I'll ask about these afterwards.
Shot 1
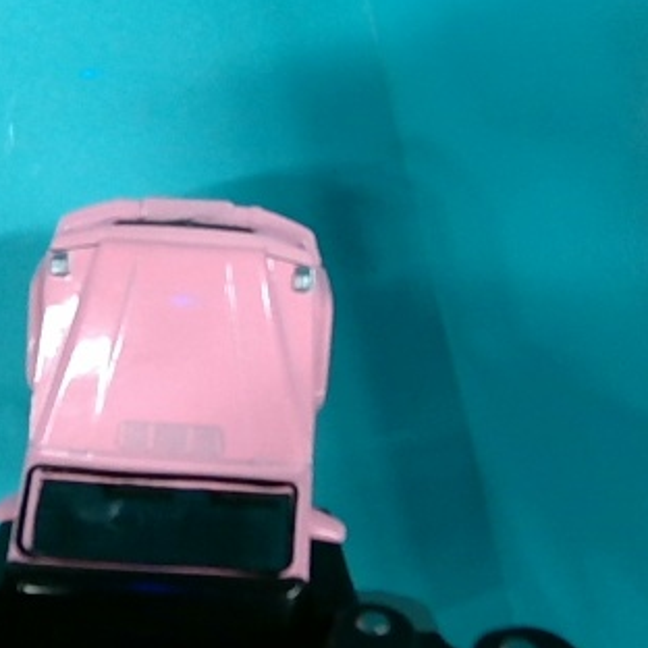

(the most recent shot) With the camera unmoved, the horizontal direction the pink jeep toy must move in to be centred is right.
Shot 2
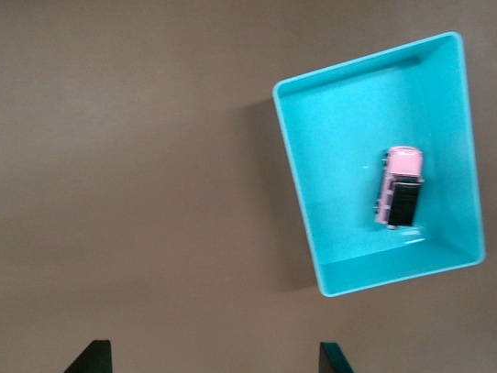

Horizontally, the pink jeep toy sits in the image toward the right.
